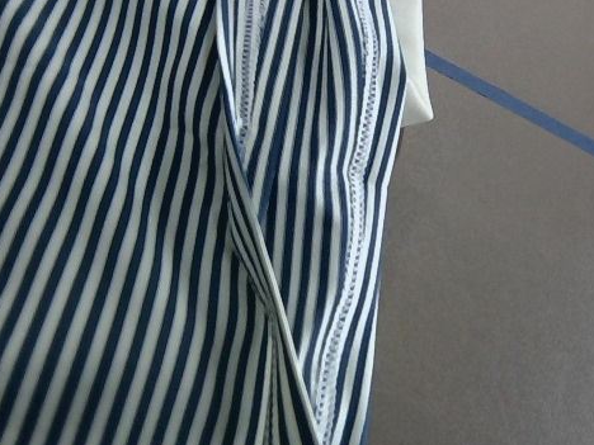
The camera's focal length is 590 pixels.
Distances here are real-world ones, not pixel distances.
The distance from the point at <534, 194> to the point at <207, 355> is 0.166 m.
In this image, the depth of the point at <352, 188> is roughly 0.204 m.
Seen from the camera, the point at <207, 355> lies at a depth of 0.173 m.
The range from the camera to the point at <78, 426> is 0.158 m.
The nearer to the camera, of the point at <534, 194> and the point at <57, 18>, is the point at <57, 18>.
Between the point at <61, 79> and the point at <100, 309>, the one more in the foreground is the point at <100, 309>.
